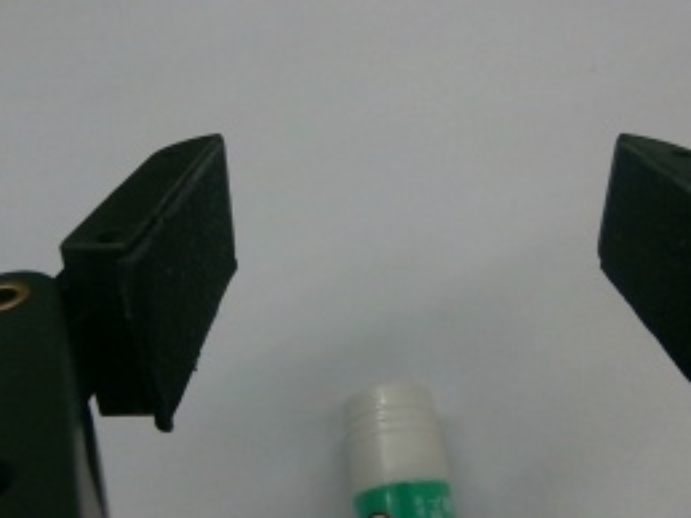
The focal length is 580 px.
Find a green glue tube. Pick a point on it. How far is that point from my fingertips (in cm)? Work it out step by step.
Where the fingertips would meet: pixel (404, 175), depth ≈ 10.8 cm
Green glue tube: pixel (396, 452), depth ≈ 14.8 cm
Ahead = object depth − fingertip depth = 14.8 − 10.8 = 4.0 cm
Right of the fingertips ≈ 0.0 cm
Down from the fingertips ≈ 6.9 cm
Distance = √(ahead² + right² + down²) = √(4.0² + 0.0² + 6.9²) = 8.0 cm
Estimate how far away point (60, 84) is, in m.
0.284
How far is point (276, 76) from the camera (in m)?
0.280
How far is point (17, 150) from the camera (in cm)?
25.6
